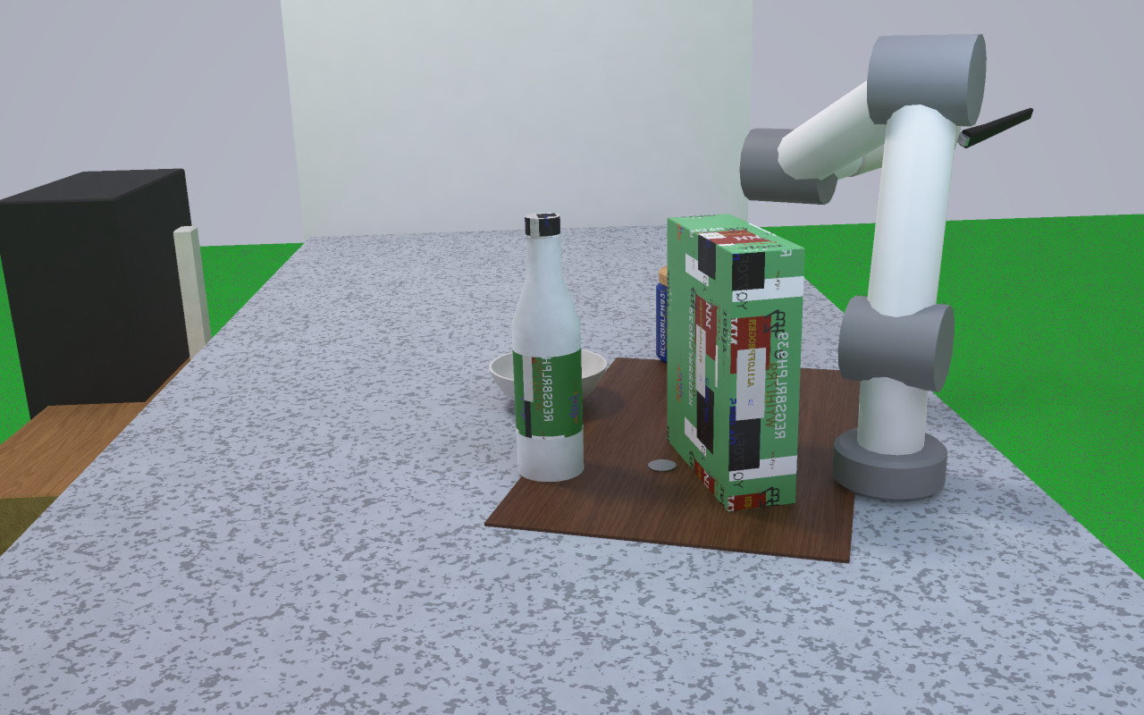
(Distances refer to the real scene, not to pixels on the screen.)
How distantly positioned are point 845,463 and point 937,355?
0.12m

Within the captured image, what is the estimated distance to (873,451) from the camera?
916 millimetres

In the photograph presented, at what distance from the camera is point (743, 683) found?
0.67 metres

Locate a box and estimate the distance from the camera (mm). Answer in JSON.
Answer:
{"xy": [735, 357], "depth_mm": 854}

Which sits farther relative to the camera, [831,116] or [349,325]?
[349,325]

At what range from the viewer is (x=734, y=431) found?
873 mm

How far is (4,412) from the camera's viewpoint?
313.7 cm

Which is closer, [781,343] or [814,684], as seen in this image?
[814,684]

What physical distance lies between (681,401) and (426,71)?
1266 mm

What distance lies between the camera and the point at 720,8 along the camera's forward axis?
2.04 metres

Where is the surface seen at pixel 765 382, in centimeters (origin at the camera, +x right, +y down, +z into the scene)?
(15.4, 2.0, 86.6)

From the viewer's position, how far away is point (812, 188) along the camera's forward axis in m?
1.04

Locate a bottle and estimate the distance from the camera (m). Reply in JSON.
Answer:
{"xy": [547, 361], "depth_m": 0.928}

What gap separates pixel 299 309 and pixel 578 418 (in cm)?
75.2

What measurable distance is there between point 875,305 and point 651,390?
1.144 feet

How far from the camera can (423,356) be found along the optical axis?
1.35 meters

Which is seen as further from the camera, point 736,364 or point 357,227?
point 357,227

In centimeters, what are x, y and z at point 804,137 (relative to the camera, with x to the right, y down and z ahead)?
(21.4, -20.2, 100.1)

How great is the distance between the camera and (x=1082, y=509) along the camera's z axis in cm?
234.7
